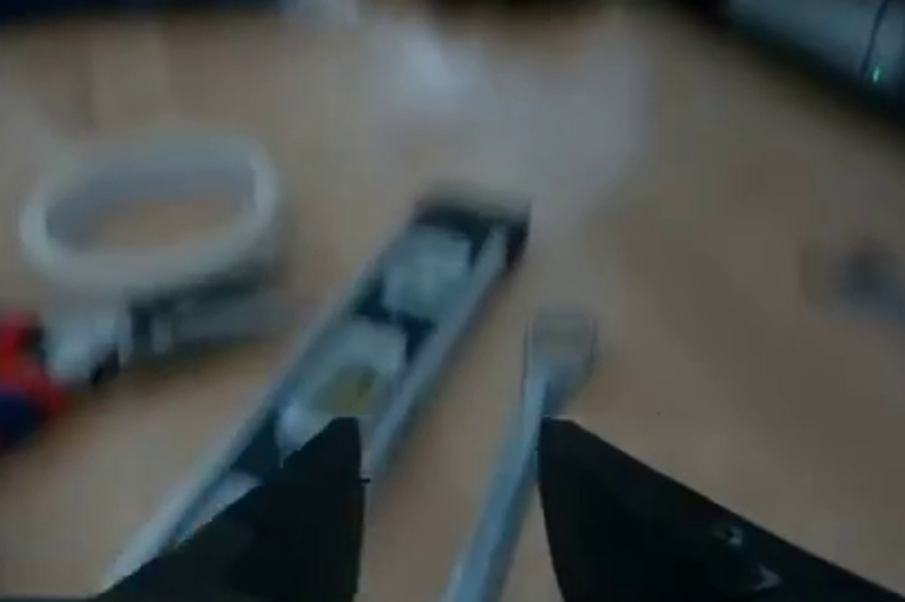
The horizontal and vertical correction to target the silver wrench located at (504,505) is 0.9 inches right and 2.2 inches down.
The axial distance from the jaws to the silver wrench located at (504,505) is 2.5 inches.
